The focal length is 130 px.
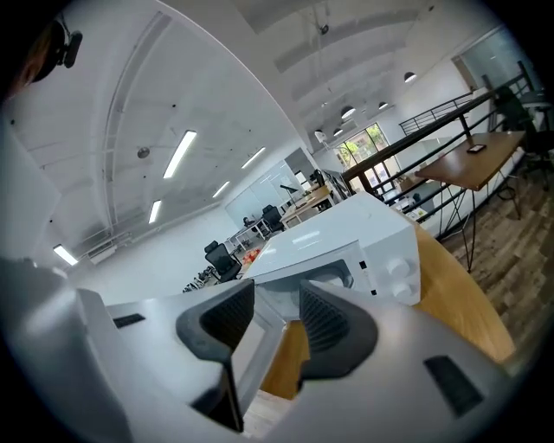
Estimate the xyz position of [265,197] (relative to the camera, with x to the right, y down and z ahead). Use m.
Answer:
(-0.530, -0.918, 5.549)

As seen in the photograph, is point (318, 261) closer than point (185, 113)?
Yes

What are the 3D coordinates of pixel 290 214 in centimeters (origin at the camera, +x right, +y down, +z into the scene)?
(22.4, -8.5, 226.7)

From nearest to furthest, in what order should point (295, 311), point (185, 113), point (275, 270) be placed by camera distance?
1. point (275, 270)
2. point (295, 311)
3. point (185, 113)

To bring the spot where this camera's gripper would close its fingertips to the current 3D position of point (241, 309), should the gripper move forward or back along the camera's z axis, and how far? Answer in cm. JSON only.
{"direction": "back", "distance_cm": 2.9}

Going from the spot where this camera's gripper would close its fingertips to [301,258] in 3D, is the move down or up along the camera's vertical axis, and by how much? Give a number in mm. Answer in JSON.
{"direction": "down", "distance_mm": 38}

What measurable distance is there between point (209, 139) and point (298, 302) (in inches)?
158.35

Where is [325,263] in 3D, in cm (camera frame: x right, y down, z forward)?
(10.4, 9.6, 26.5)

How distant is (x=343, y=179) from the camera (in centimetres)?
98.3

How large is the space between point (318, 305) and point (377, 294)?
0.300 meters

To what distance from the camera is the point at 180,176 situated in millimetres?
3440

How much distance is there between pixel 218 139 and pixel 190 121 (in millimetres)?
1128

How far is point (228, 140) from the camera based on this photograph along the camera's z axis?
351.0 cm

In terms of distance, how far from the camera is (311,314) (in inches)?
3.07

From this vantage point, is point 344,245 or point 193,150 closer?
point 344,245

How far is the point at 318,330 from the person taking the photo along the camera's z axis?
0.068 metres

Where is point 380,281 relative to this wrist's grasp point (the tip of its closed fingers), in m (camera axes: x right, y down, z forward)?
(0.219, 0.076, 0.106)

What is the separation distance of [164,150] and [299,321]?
3817 millimetres

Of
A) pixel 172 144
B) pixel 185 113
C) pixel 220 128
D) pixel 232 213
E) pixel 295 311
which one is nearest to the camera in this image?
pixel 295 311

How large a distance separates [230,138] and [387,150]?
13.157 ft

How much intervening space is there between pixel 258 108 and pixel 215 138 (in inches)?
55.28

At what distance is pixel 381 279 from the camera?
0.689 feet

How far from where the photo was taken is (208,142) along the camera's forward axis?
119.18 inches

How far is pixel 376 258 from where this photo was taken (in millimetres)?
195

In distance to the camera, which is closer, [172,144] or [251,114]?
[172,144]

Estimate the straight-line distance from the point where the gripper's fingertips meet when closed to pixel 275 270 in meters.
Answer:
0.226

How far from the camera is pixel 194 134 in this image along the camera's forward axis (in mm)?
1697
